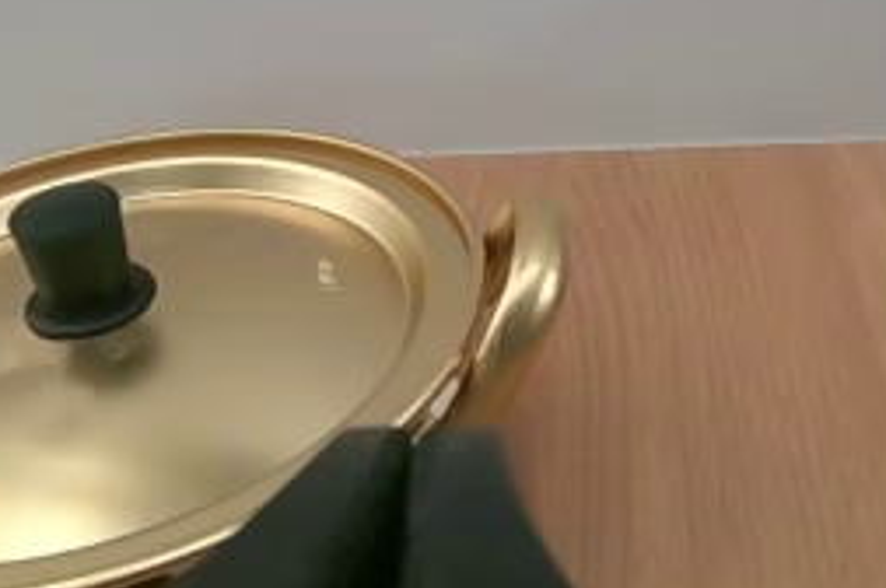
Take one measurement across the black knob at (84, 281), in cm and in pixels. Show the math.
Physical size ≈ 3.1 cm
Endpoints: (53, 187), (101, 333)
Apparent size = √((101 − 53)² + (333 − 187)²) = 154 px
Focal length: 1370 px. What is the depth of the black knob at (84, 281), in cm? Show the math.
Distance = focal length × physical size ÷ apparent size = 1370 × 3.1 ÷ 154 = 27.6 cm
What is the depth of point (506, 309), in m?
0.272
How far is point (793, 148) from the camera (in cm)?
49.9
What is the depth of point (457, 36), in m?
0.485
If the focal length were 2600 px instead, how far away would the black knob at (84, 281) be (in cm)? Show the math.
Distance = focal length × physical size ÷ apparent size = 2600 × 3.1 ÷ 154 = 52.3 cm
